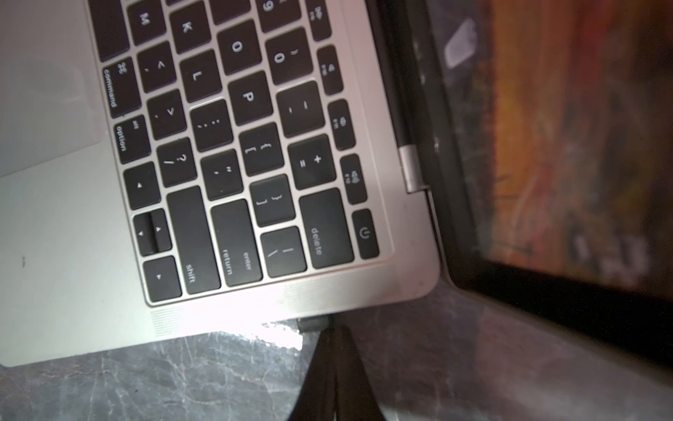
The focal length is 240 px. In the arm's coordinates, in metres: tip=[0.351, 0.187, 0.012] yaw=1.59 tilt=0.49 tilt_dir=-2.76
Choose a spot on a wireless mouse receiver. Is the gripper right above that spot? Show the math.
Wireless mouse receiver: pixel (312, 325)
Spot straight below the gripper: (335, 337)
Gap right in the picture ≈ -0.009 m
Gap up in the picture ≈ 0.005 m
Picture right, in the arm's axes = (cos(yaw), sin(yaw)) = (cos(1.59), sin(1.59)) = (-0.019, 1.000)
Picture up, in the arm's axes = (-sin(yaw), cos(yaw)) = (-1.000, -0.019)
Move = gap right × picture right + gap up × picture up = -0.009 × (-0.019, 1.000) + 0.005 × (-1.000, -0.019) = (-0.005, -0.009) m
Target = tip + move = (0.351, 0.187) + (-0.005, -0.009) = (0.346, 0.178) m
Distance to move = √((-0.005)² + (-0.009)²) = 0.010 m
Lined up (within 0.02 m)? 0.010 < 0.02, so yes
